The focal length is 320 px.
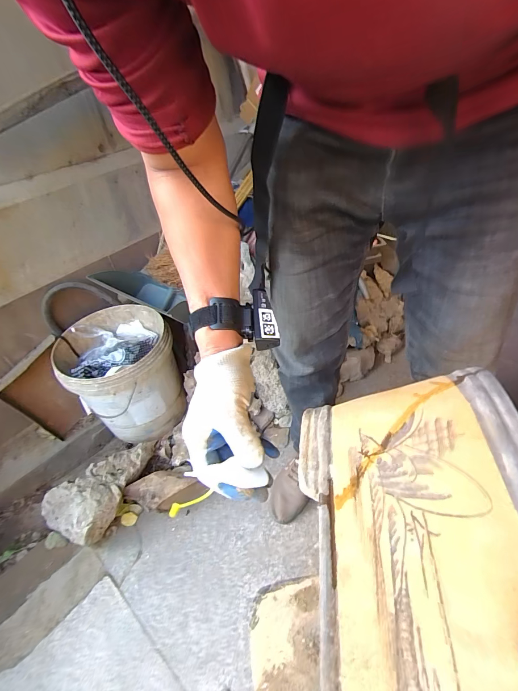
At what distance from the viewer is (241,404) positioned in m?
0.311

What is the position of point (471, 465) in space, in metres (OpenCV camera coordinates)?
(0.155, 0.087, 0.231)

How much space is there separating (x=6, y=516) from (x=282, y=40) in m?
1.309

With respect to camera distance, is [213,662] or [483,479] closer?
[483,479]

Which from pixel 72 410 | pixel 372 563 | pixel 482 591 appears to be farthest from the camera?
pixel 72 410

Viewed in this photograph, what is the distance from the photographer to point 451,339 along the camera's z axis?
1.590 ft

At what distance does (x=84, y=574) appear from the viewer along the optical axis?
766 mm

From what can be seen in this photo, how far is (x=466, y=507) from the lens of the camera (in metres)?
0.215

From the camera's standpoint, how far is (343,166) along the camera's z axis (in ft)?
1.287

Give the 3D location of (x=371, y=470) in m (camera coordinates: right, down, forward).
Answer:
(0.093, 0.103, 0.262)

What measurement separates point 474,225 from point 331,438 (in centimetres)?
31.5

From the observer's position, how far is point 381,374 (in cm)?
111.9

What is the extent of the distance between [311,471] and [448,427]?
11.9 centimetres

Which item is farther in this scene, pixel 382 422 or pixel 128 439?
pixel 128 439

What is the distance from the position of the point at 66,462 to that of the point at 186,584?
608 millimetres

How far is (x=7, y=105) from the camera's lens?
68.7 cm

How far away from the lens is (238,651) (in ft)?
2.106

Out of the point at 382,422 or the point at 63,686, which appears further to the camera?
the point at 63,686

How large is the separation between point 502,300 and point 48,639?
1082 mm

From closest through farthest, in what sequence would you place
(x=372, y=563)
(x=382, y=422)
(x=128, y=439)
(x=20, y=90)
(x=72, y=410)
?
1. (x=372, y=563)
2. (x=382, y=422)
3. (x=20, y=90)
4. (x=128, y=439)
5. (x=72, y=410)

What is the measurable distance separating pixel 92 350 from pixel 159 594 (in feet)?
2.125

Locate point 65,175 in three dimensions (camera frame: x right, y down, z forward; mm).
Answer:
(-540, -474, 885)

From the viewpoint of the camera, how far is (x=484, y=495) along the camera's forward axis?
0.215m
